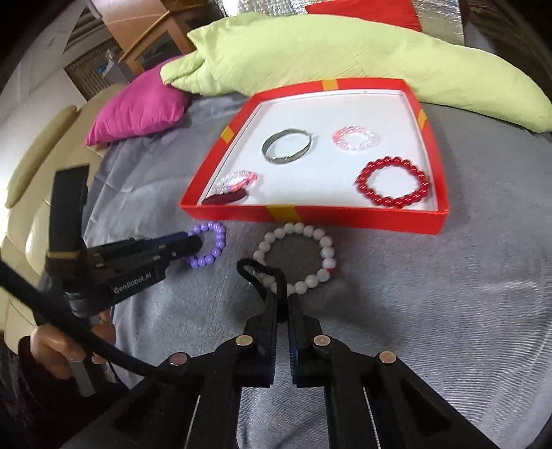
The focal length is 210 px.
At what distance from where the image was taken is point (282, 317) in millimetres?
126

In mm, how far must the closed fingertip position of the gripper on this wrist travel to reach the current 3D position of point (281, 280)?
23

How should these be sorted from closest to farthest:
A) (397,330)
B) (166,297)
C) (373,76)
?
(397,330) < (166,297) < (373,76)

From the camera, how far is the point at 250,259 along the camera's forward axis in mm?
178

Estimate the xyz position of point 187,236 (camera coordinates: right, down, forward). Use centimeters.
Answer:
(-10.0, -0.8, 21.7)

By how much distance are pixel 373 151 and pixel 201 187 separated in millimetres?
205

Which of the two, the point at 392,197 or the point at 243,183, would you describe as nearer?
the point at 392,197

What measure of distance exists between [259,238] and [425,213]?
0.450 ft

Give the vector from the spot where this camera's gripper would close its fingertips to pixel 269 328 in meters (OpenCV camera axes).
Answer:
(-0.006, 0.001, -0.041)

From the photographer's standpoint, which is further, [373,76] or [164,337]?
[373,76]

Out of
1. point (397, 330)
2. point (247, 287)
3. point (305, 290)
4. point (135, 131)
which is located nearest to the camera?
point (397, 330)

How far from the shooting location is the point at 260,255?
0.574 feet

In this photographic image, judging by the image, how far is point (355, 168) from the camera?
0.185 meters

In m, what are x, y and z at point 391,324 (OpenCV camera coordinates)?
(0.073, 0.053, 0.118)

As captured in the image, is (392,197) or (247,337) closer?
(247,337)

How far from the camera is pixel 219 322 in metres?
0.163

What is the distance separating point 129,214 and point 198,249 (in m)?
0.246

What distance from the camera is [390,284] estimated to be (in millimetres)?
130

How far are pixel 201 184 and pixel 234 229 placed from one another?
0.092 meters

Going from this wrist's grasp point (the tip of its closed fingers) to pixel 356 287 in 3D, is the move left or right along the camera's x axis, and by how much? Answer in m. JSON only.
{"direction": "right", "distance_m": 0.052}

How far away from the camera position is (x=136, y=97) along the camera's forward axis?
1.263 feet

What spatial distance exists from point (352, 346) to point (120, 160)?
68.9cm

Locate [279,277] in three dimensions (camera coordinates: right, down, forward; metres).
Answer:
(0.000, 0.025, 0.153)

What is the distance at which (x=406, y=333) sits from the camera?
111 millimetres

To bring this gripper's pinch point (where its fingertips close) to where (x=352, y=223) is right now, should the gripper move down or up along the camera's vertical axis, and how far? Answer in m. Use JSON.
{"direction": "up", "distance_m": 0.052}

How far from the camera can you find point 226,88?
34.9cm

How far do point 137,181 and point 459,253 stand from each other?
0.572m
